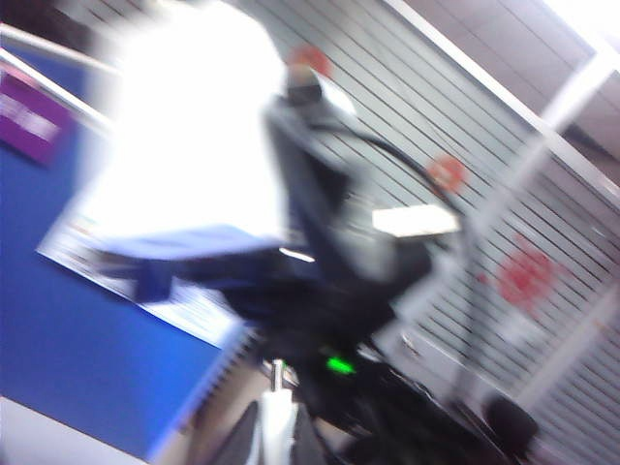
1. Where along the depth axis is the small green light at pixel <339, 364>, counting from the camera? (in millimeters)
260 millimeters
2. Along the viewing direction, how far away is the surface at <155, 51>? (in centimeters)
12.6 centimeters
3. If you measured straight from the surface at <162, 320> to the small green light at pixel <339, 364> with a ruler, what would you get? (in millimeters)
500 millimeters
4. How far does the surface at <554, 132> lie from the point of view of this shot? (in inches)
75.5 inches
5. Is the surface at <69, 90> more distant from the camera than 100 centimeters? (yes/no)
no
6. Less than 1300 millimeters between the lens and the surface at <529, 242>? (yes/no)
no
